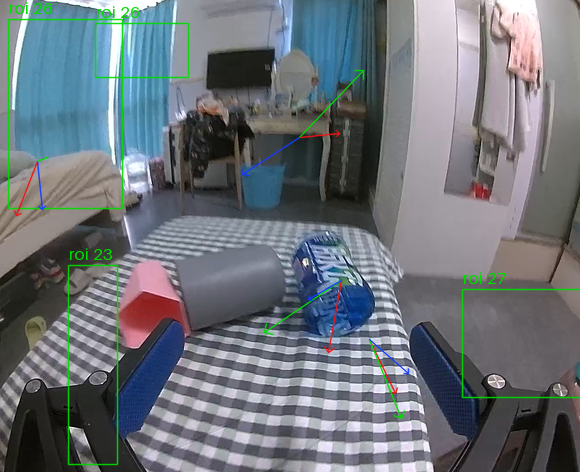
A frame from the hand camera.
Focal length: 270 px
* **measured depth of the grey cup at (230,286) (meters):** 0.24
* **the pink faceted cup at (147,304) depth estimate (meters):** 0.20
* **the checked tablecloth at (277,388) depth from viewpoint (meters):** 0.19
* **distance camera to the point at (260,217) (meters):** 1.91
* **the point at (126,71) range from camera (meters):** 2.57
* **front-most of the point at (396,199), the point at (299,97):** point at (396,199)
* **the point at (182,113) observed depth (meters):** 2.65
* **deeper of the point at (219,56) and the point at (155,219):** point at (219,56)
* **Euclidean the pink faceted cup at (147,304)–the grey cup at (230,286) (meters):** 0.08
